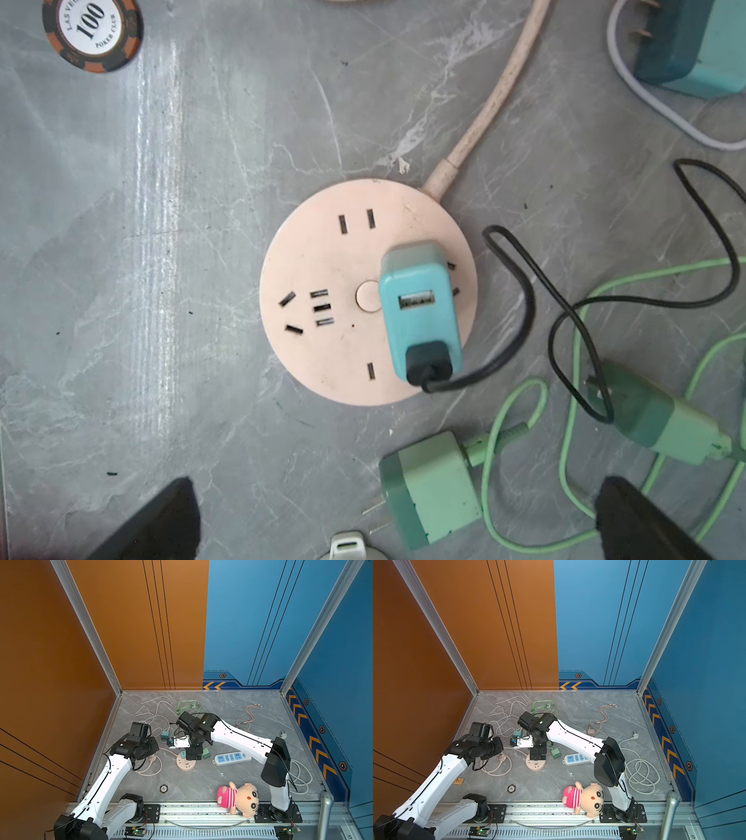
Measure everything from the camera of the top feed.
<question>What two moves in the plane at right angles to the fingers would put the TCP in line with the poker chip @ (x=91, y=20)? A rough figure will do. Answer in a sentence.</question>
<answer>Getting the TCP in line with the poker chip @ (x=91, y=20) takes 14 cm to the left and 9 cm up.</answer>
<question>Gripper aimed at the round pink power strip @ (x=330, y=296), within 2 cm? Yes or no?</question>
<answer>no</answer>
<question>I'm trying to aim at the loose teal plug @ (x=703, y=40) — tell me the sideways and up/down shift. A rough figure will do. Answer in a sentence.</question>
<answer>The sideways and vertical offset from the gripper's axis to the loose teal plug @ (x=703, y=40) is 14 cm to the right and 8 cm up.</answer>
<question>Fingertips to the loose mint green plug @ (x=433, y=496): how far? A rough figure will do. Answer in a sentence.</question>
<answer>Right now, the loose mint green plug @ (x=433, y=496) is 14 cm from the gripper tips.</answer>
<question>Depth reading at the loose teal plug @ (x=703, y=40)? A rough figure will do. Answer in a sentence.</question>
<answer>The range from the camera to the loose teal plug @ (x=703, y=40) is 19 cm.</answer>
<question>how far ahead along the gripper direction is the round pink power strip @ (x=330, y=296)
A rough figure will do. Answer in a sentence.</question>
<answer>In the gripper's forward direction, the gap from the tips to the round pink power strip @ (x=330, y=296) measures 10 cm.</answer>
